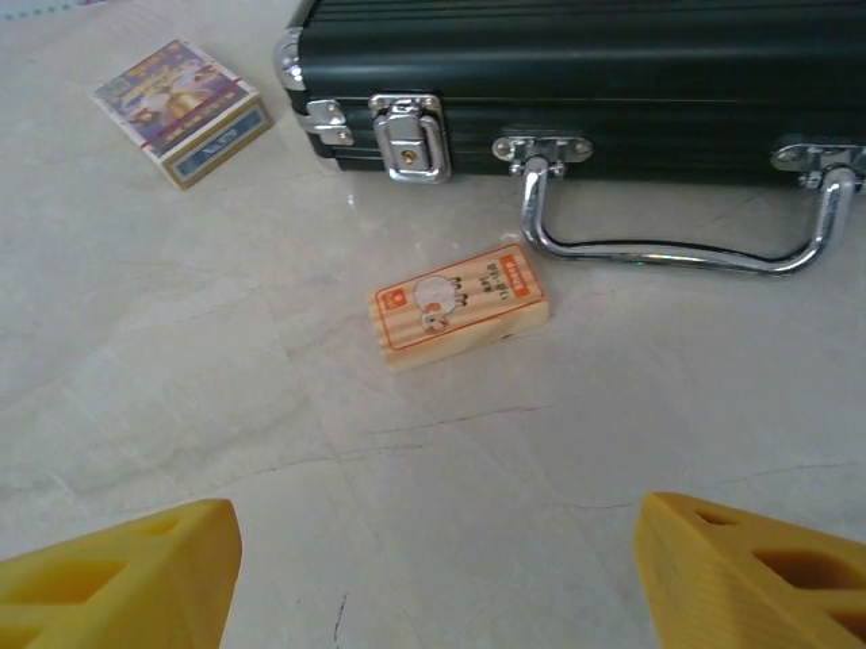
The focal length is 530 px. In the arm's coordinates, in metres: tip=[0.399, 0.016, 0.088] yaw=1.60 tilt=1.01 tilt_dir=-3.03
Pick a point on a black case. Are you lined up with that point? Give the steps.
Black case: at (582, 69)
Going straight down, the gripper lands at: (472, 575)
Offset right in the picture ~ 0.049 m
Offset up in the picture ~ 0.143 m
Picture right, in the arm's axes = (cos(yaw), sin(yaw)) = (cos(1.60), sin(1.60)) = (-0.029, 1.000)
Picture up, in the arm's axes = (-sin(yaw), cos(yaw)) = (-1.000, -0.029)
Move = offset right * picture right + offset up * picture up = 0.049 * (-0.029, 1.000) + 0.143 * (-1.000, -0.029) = (-0.144, 0.045) m
New position = tip + move = (0.399, 0.016) + (-0.144, 0.045) = (0.255, 0.061) m
Length of the move = sqrt((-0.144)**2 + 0.045**2) = 0.151 m
Lined up (within 0.02 m)? 0.151 >= 0.02, so no
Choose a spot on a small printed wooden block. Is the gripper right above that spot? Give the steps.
Small printed wooden block: at (459, 306)
Going straight down, the gripper lands at: (472, 575)
Offset right in the picture ~ 0.001 m
Offset up in the picture ~ 0.084 m
Picture right, in the arm's axes = (cos(yaw), sin(yaw)) = (cos(1.60), sin(1.60)) = (-0.029, 1.000)
Picture up, in the arm's axes = (-sin(yaw), cos(yaw)) = (-1.000, -0.029)
Move = offset right * picture right + offset up * picture up = 0.001 * (-0.029, 1.000) + 0.084 * (-1.000, -0.029) = (-0.084, -0.001) m
New position = tip + move = (0.399, 0.016) + (-0.084, -0.001) = (0.315, 0.015) m
Length of the move = sqrt((-0.084)**2 + (-0.001)**2) = 0.084 m
Lined up (within 0.02 m)? 0.084 >= 0.02, so no
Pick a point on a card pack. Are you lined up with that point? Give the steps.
Card pack: at (183, 110)
Going straight down, the gripper lands at: (472, 575)
Offset right in the picture ~ -0.130 m
Offset up in the picture ~ 0.211 m
Picture right, in the arm's axes = (cos(yaw), sin(yaw)) = (cos(1.60), sin(1.60)) = (-0.029, 1.000)
Picture up, in the arm's axes = (-sin(yaw), cos(yaw)) = (-1.000, -0.029)
Move = offset right * picture right + offset up * picture up = -0.130 * (-0.029, 1.000) + 0.211 * (-1.000, -0.029) = (-0.207, -0.136) m
New position = tip + move = (0.399, 0.016) + (-0.207, -0.136) = (0.192, -0.120) m
Length of the move = sqrt((-0.207)**2 + (-0.136)**2) = 0.248 m
Lined up (within 0.02 m)? 0.248 >= 0.02, so no
